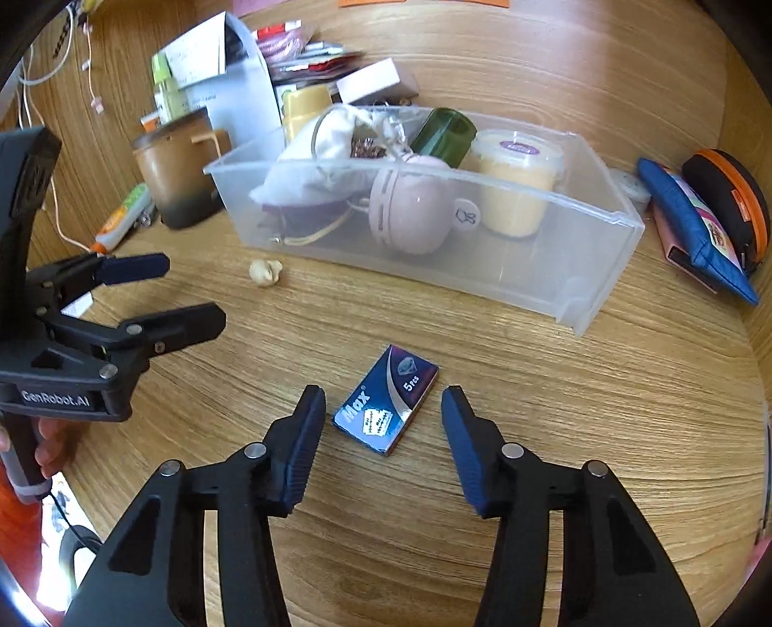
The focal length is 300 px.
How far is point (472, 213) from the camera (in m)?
0.12
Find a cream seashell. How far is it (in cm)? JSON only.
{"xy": [266, 273], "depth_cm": 17.4}
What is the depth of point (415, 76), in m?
0.28
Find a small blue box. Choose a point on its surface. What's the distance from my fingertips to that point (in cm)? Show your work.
Where the fingertips would meet: at (384, 402), depth ≈ 12.9 cm
Small blue box: at (386, 401), depth ≈ 12.3 cm
Ahead = object depth − fingertip depth = 12.3 − 12.9 = -0.6 cm
Right of the fingertips ≈ 0.1 cm
Down from the fingertips ≈ -0.2 cm
Straight-line distance = √(ahead² + right² + down²) = √((-0.6)² + 0.1² + (-0.2)²) = 0.6 cm
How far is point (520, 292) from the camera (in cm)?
14.9
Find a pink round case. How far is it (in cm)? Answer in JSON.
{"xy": [410, 212], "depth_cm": 13.8}
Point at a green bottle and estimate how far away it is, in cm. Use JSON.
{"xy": [444, 130], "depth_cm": 18.4}
